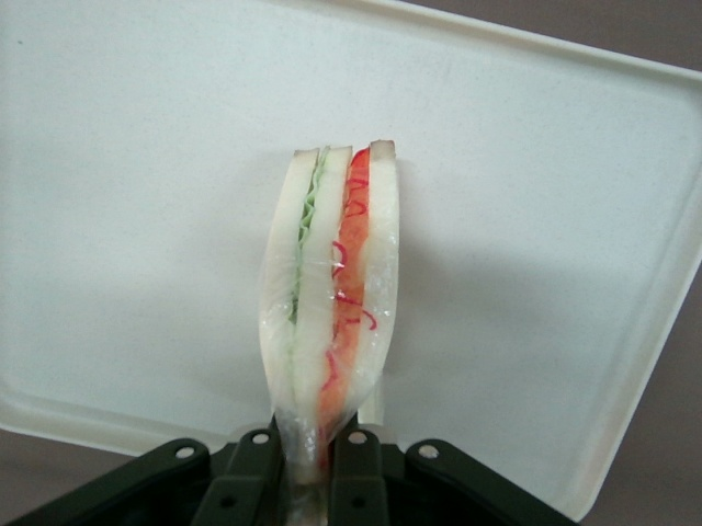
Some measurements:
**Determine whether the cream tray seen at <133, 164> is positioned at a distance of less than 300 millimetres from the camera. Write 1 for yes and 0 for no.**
1

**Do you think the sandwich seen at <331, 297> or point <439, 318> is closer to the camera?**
The sandwich seen at <331, 297>.

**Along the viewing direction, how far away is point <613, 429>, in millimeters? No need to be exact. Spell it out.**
Two hundred forty-eight millimetres.

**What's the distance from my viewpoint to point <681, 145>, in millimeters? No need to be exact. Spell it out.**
Two hundred eight millimetres.

